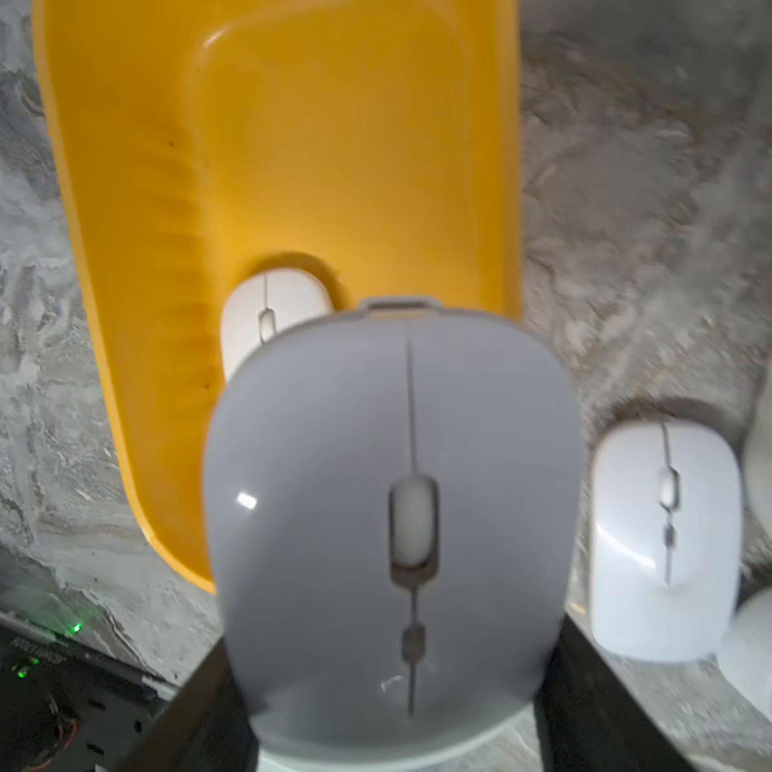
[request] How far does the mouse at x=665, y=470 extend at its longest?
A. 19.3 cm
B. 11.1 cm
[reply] B
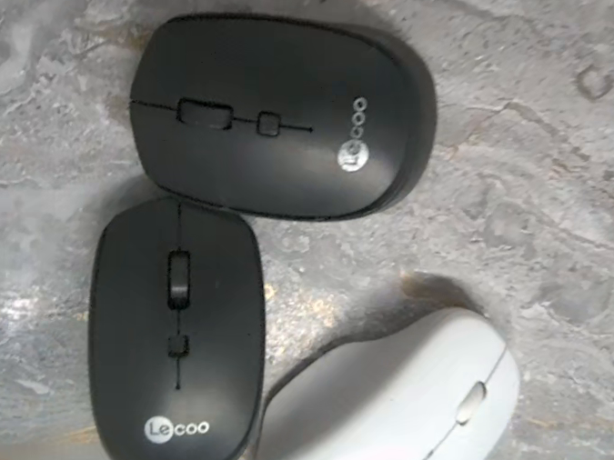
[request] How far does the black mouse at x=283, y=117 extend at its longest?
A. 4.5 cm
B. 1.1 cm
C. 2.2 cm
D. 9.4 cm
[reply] D
